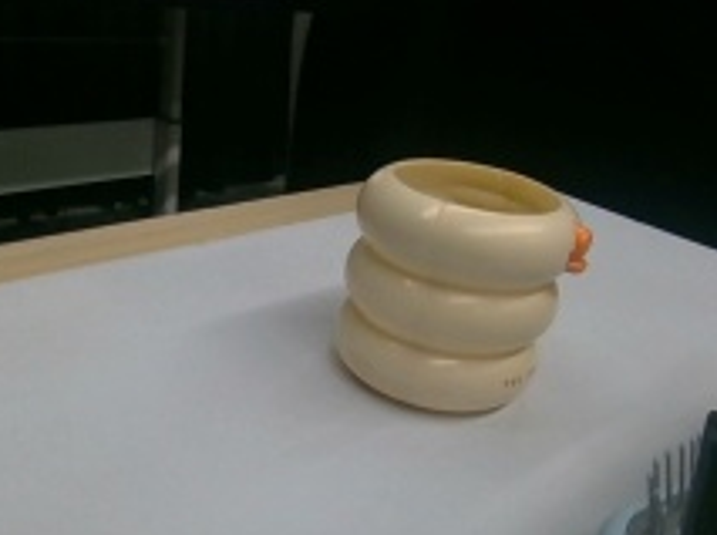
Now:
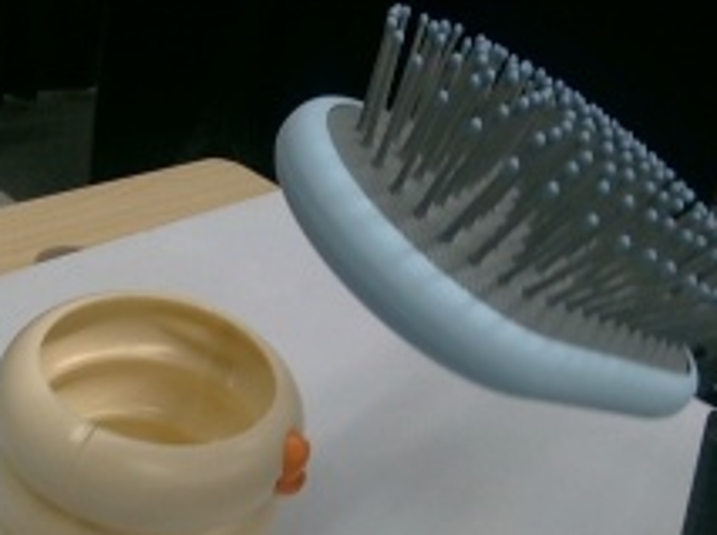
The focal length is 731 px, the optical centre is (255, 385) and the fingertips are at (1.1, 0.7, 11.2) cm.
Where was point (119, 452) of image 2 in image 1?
[462, 221]
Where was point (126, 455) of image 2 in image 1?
[466, 223]
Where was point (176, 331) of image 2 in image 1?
[473, 179]
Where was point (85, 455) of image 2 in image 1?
[436, 227]
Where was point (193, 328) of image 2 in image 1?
[485, 178]
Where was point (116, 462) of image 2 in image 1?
[459, 229]
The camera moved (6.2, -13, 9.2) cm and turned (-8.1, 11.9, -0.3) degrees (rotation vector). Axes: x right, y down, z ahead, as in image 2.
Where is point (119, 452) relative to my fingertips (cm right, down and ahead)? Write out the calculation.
Same point in image 1: (462, 221)
Lens distortion: small
With the camera's turn undone = (462, 221) rotated by (8.1, -11.9, 0.3) degrees = (311, 117)
Shift in y = 117 - 452 = -335 px
Pixels from centre = 117 - 385 = -268 px
Depth = (focal length × move down - pixels from centre × move ahead) / shift = (731 × (-13) - (-268) × 9.2) / (-335) = (-9503 - (-2465.6)) / (-335) = -7037.4 / (-335) = 21.0 cm
Right of the camera = (x - centre x) × depth / focal length = (119 - 255) × 21.0 / 731 = -3.9 cm
Down from the camera = (y - centre y) × depth / focal length = (452 - 385) × 21.0 / 731 = 1.9 cm
Offset = (right, down, depth) - fingertips = (-3.9, 1.9, 21.0) - (1.1, 0.7, 11.2) = (-5.0, 1.2, 9.8) cm
Between the fingers? no
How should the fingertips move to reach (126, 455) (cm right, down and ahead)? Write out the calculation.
Same point in image 1: (466, 223)
Lens distortion: small
With the camera's turn undone = (466, 223) rotated by (8.1, -11.9, 0.3) degrees = (315, 119)
Shift in y = 119 - 455 = -336 px
Pixels from centre = 119 - 385 = -266 px
Depth = (focal length × move down - pixels from centre × move ahead) / shift = (731 × (-13) - (-266) × 9.2) / (-336) = (-9503 - (-2447.2)) / (-336) = -7055.8 / (-336) = 21.0 cm
Right of the camera = (x - centre x) × depth / focal length = (126 - 255) × 21.0 / 731 = -3.7 cm
Down from the camera = (y - centre y) × depth / focal length = (455 - 385) × 21.0 / 731 = 2.0 cm
Offset = (right, down, depth) - fingertips = (-3.7, 2.0, 21.0) - (1.1, 0.7, 11.2) = (-4.8, 1.3, 9.8) cm
Between the fingers? no
